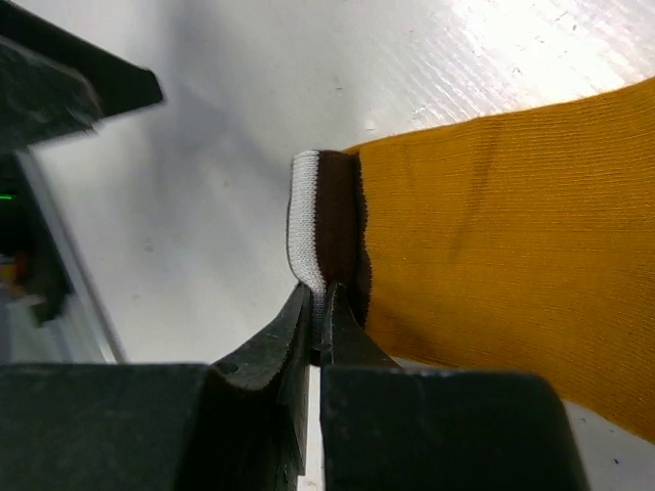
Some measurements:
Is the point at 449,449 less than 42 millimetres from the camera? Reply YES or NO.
YES.
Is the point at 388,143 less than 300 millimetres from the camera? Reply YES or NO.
YES.
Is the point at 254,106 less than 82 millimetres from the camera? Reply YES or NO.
NO.
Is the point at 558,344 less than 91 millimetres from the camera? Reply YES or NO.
NO.
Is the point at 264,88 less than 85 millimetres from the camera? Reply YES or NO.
NO.
